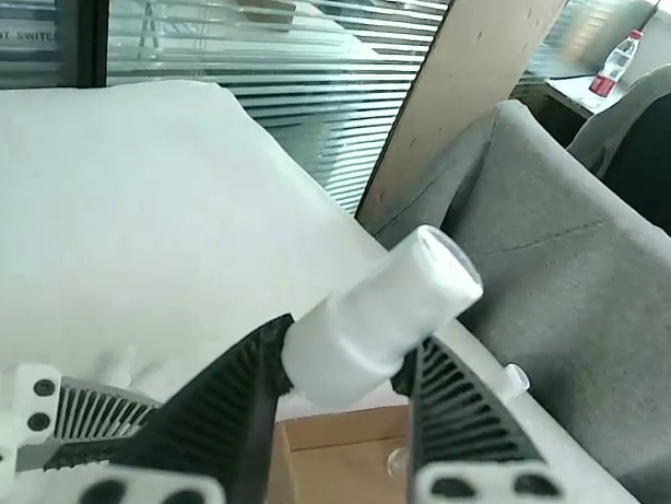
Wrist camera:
From where this photo was taken, how far away is the point at column 330, row 467?
A) 37.8 centimeters
B) 58.2 centimeters
A
how far away is the point at column 545, row 233 from the camera in this shot
A) 48.2 centimeters
B) 73.1 centimeters
C) 168.7 centimeters
D) 111.1 centimeters
A
Ranking the point at column 489, row 171 and the point at column 461, row 49 by distance from the camera, which comes out farther?
A) the point at column 461, row 49
B) the point at column 489, row 171
A
closer one? the point at column 328, row 432 / the point at column 595, row 397
A) the point at column 328, row 432
B) the point at column 595, row 397
A
